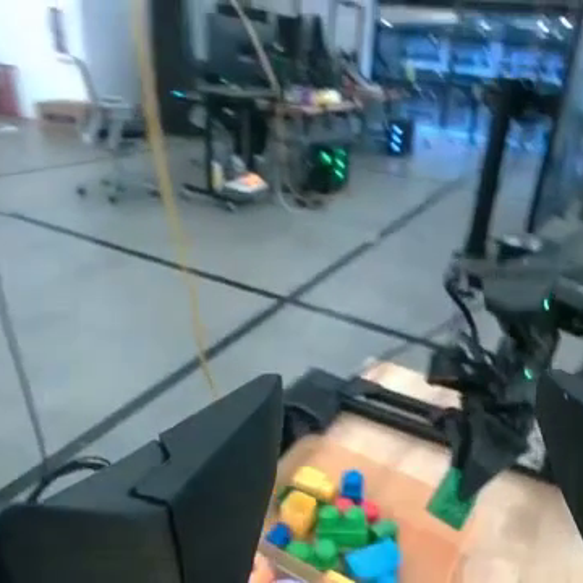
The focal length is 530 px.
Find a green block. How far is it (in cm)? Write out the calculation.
Pixel: (449, 509)
Edges: (437, 487), (470, 507)
Apparent size = √((470 − 437)² + (507 − 487)²) = 39 px
Physical size ≈ 3.5 cm
Depth = focal length × physical size / apparent size = 530 × 3.5 / 39 = 47.6 cm
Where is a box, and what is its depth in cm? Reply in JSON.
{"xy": [428, 540], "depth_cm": 67.6}
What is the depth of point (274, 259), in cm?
345.7
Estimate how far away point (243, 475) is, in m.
0.08
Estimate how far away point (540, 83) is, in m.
1.08
